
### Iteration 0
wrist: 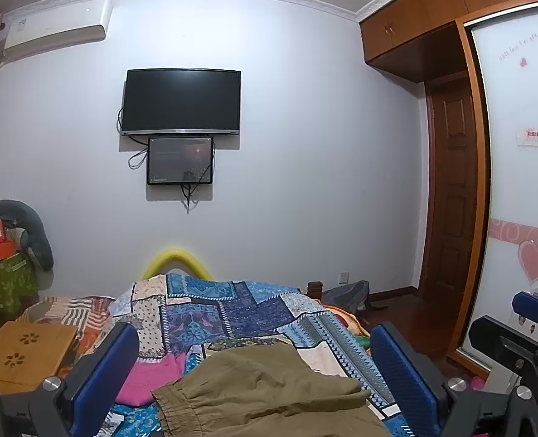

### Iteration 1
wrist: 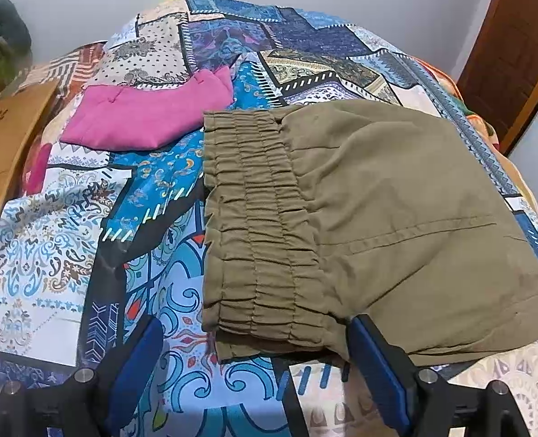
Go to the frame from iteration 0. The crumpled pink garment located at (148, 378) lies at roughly 53 cm from the camera.
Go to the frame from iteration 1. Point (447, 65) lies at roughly 179 cm from the camera.
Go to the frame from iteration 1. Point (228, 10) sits 58 cm from the camera.
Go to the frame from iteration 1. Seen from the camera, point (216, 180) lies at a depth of 15 cm.
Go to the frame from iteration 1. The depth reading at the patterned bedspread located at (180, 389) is 11 cm.
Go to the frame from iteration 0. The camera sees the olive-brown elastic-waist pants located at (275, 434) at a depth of 30 cm.
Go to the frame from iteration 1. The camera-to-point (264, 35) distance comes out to 55 cm.
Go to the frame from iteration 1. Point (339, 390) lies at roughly 10 cm from the camera.
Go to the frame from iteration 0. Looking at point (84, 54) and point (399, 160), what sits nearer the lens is point (84, 54).
